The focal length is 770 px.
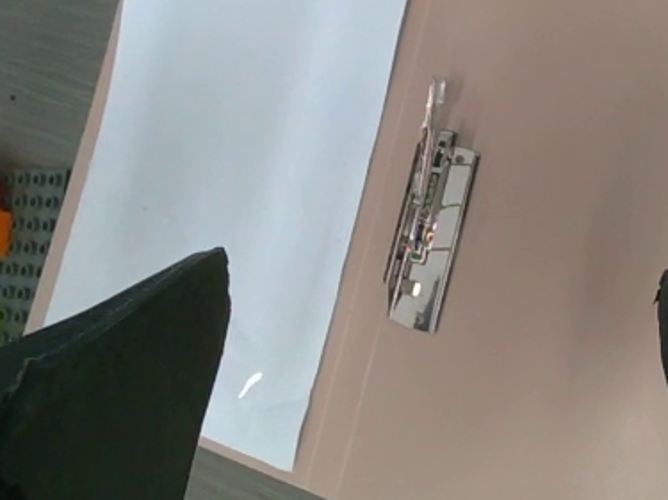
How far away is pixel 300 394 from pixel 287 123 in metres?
0.16

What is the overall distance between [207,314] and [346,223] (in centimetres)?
30.6

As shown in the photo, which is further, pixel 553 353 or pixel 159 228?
pixel 159 228

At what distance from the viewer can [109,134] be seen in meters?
0.56

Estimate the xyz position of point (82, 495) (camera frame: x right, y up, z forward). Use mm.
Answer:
(-30, -30, 101)

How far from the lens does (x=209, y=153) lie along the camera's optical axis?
0.51 metres

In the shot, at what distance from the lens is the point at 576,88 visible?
0.38 m

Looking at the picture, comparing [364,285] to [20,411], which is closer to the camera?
[20,411]

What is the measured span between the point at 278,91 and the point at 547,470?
0.27m

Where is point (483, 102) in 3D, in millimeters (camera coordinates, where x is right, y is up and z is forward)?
(81, 80, 405)

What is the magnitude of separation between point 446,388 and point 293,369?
0.10 m

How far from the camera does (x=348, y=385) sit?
0.44 metres

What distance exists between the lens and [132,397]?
0.12 meters

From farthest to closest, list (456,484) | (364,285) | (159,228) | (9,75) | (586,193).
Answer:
(9,75) → (159,228) → (364,285) → (456,484) → (586,193)

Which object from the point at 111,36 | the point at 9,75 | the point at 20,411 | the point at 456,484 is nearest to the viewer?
the point at 20,411

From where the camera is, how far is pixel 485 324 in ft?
1.29

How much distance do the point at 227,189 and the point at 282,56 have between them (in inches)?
3.55

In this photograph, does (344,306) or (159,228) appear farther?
(159,228)

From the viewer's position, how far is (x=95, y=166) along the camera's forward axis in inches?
22.14

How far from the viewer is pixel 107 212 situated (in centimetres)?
55.1

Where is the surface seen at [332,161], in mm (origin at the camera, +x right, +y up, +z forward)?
(0, 53, 456)

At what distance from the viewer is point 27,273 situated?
22.60 inches

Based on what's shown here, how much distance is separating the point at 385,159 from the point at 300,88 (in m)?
0.08
